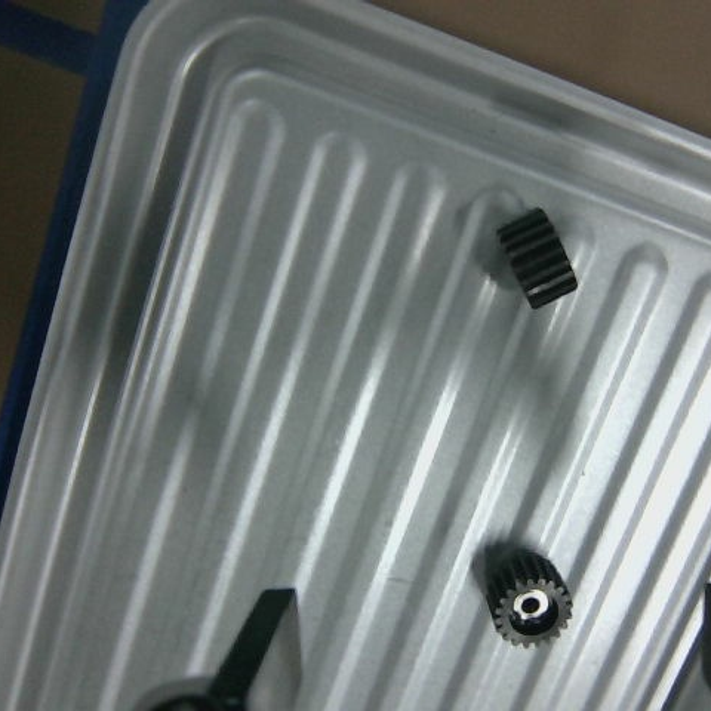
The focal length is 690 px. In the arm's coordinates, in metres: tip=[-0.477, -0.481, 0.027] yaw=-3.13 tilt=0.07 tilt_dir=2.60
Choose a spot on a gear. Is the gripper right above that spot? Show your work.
Gear: at (529, 599)
Where the gripper would land: (483, 551)
Offset right in the image ≈ 0.011 m
Offset up in the image ≈ -0.011 m
Image right, in the arm's axes = (cos(yaw), sin(yaw)) = (cos(-3.13), sin(-3.13)) = (-1.000, -0.012)
Image up, in the arm's axes = (-sin(yaw), cos(yaw)) = (0.012, -1.000)
Move = offset right · image right + offset up · image up = 0.011 · (-1.000, -0.012) + (-0.011) · (0.012, -1.000) = (-0.011, 0.011) m
Goal = tip + move = (-0.477, -0.481) + (-0.011, 0.011) = (-0.488, -0.470) m
Length of the move = √((-0.011)² + 0.011²) = 0.016 m
Lined up (within 0.02 m)? 0.016 < 0.02, so yes
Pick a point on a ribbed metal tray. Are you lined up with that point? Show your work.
Ribbed metal tray: at (305, 388)
Where the gripper would land: (483, 551)
Offset right in the image ≈ -0.045 m
Offset up in the image ≈ 0.048 m
Image right, in the arm's axes = (cos(yaw), sin(yaw)) = (cos(-3.13), sin(-3.13)) = (-1.000, -0.012)
Image up, in the arm's axes = (-sin(yaw), cos(yaw)) = (0.012, -1.000)
Move = offset right · image right + offset up · image up = -0.045 · (-1.000, -0.012) + 0.048 · (0.012, -1.000) = (0.046, -0.047) m
Goal = tip + move = (-0.477, -0.481) + (0.046, -0.047) = (-0.431, -0.528) m
Length of the move = √(0.046² + (-0.047)²) = 0.066 m
Lined up (within 0.02 m)? 0.066 ≥ 0.02, so no
